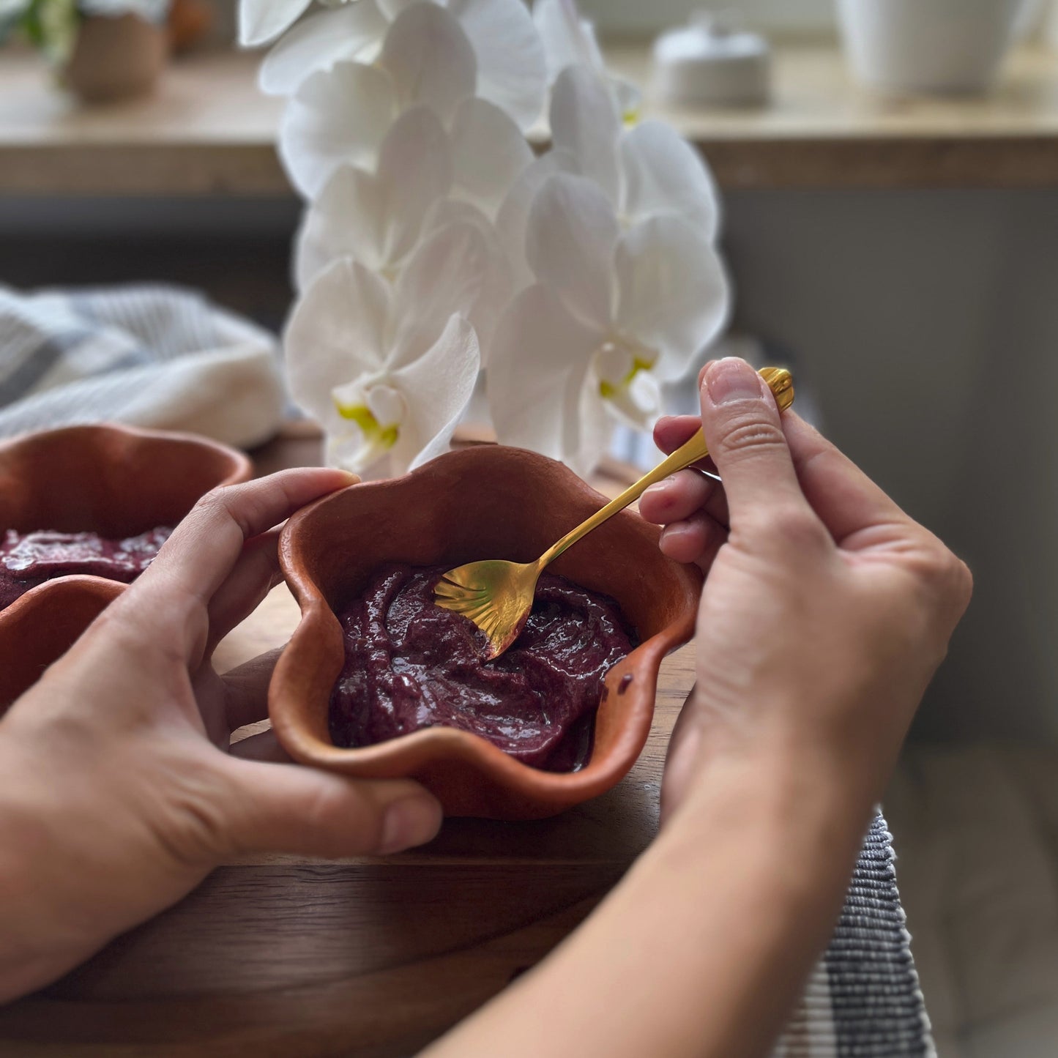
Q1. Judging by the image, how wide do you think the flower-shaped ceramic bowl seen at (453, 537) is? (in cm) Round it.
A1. 11 centimeters.

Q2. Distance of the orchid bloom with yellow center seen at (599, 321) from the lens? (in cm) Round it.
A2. 50 centimeters.

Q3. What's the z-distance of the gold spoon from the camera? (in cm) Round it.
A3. 45 centimeters.

